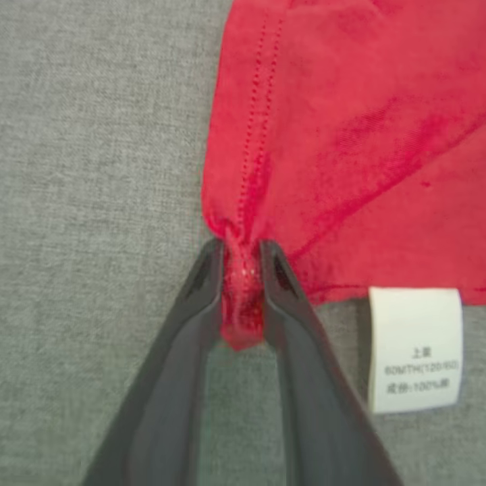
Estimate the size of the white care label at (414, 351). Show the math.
Real size ≈ 3.4 cm
Edges: (414, 411), (416, 289)
Size in pixels = √((416 - 414)² + (411 - 289)²) = 122 px
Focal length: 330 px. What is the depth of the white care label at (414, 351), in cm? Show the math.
Depth = focal length × real size / size in pixels = 330 × 3.4 / 122 = 9.2 cm
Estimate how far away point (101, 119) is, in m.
0.11
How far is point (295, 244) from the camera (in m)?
0.10
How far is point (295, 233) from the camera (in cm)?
10.2
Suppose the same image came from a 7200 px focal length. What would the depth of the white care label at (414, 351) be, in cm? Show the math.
Depth = focal length × real size / size in pixels = 7200 × 3.4 / 122 = 200.7 cm
